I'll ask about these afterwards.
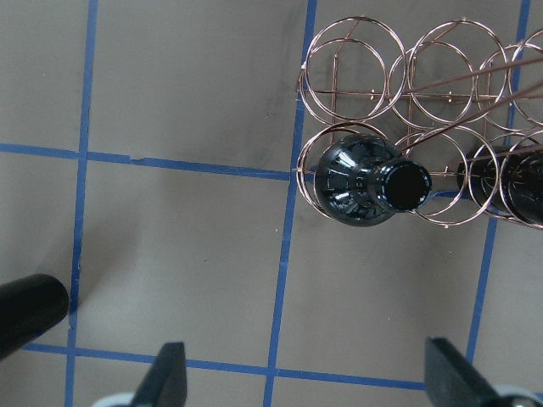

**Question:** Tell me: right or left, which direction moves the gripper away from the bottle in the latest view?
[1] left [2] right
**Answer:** 1

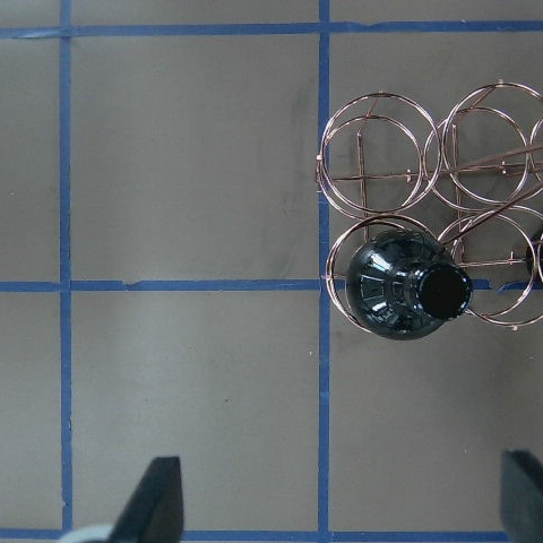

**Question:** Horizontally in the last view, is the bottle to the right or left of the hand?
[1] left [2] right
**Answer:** 2

